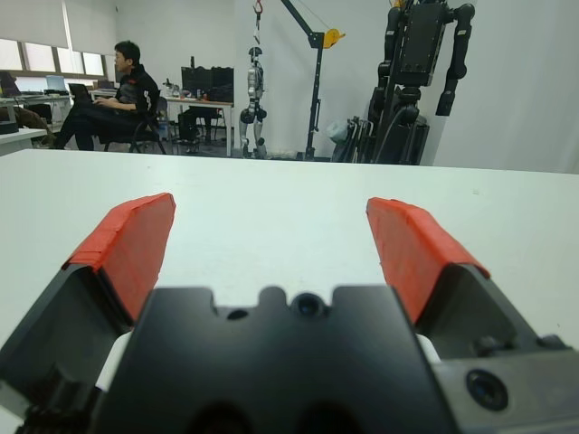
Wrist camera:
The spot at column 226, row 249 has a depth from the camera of 28 cm.
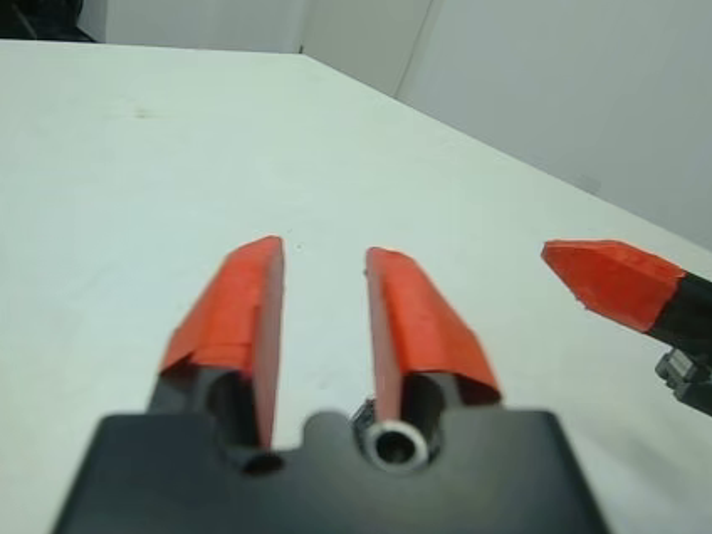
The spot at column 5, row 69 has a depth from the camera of 51 cm.
